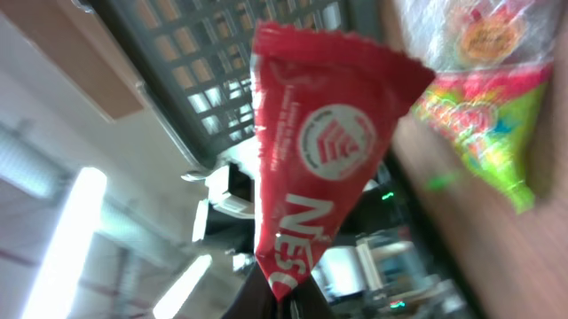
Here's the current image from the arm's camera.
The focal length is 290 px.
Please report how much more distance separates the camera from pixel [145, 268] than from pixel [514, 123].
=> Estimated 2.866m.
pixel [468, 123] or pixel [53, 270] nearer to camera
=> Pretty sure it's pixel [468, 123].
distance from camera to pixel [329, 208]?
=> Roughly 0.065m from the viewpoint.
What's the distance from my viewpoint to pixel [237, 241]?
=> Roughly 0.407m.
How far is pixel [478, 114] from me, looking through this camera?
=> That's 0.152m.
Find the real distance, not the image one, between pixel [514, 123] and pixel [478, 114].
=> ~0.016m
